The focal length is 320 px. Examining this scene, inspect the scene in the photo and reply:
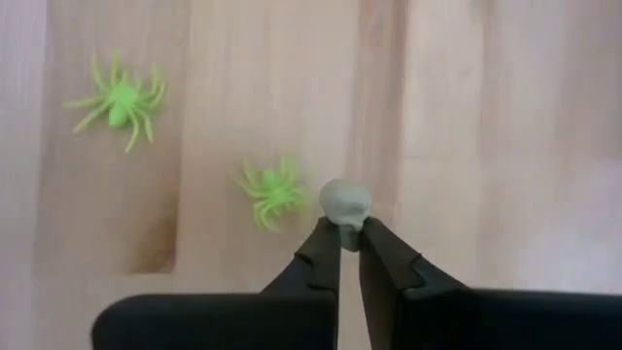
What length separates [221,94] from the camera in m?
0.126

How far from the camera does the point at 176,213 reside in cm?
12.3

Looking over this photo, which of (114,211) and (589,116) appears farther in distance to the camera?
(589,116)

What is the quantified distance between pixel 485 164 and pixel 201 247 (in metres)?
0.136

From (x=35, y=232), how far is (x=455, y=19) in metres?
0.195

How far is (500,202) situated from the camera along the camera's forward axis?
157mm

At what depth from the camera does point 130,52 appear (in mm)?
118

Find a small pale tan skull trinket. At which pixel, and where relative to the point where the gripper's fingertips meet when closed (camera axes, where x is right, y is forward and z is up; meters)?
(345,204), offset (-0.001, -0.006, 0.009)

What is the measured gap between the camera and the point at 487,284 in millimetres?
157

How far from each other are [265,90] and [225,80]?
0.63 inches

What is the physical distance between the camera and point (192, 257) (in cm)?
12.5

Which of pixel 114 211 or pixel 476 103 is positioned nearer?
pixel 114 211

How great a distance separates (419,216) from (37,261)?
0.153m

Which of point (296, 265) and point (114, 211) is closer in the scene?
point (296, 265)

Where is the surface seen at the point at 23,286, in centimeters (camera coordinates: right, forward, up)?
(-10.5, 11.3, -4.0)

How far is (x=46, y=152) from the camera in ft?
0.371

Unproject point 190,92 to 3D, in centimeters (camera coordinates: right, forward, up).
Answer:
(-4.8, 12.3, 3.2)

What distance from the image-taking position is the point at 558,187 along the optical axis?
165 mm
